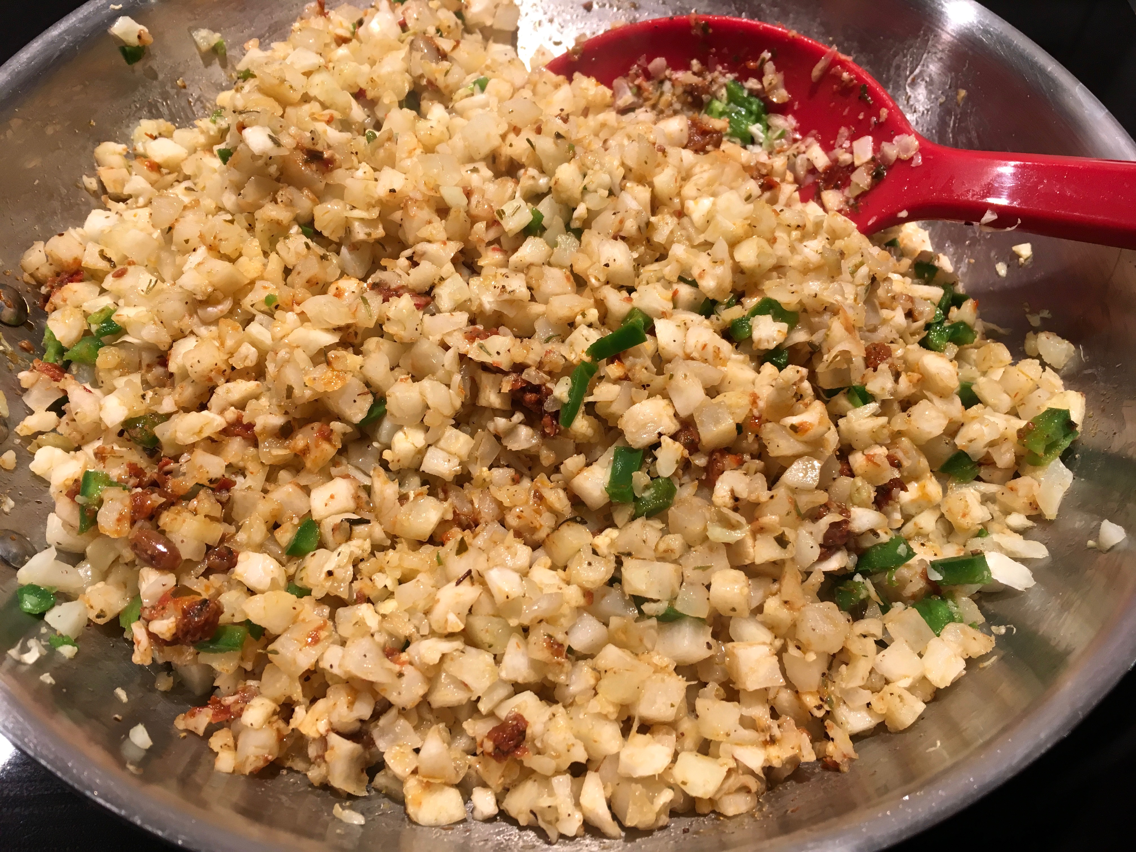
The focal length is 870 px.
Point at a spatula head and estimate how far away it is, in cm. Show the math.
Position in the image: (741, 56)
Opposite edges: (598, 35), (911, 131)
Span in the image = √((911 − 598)² + (131 − 35)²) = 327 px
True span ≈ 8.5 cm
Distance from the camera = focal length × true span / span in the image = 870 × 8.5 / 327 = 22.6 cm
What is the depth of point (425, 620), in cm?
16.3
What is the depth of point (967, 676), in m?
0.169
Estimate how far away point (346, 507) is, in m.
0.170
